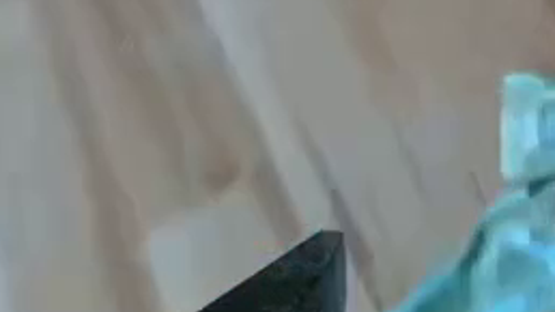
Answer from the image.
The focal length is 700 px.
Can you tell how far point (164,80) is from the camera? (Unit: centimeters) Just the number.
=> 22.5
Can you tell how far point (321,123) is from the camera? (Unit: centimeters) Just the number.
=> 19.9
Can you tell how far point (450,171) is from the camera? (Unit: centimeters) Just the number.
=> 17.8
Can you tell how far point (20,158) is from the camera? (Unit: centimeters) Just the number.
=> 23.7
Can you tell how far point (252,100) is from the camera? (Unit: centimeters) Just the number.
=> 21.0
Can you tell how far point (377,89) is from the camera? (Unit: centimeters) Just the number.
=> 19.5
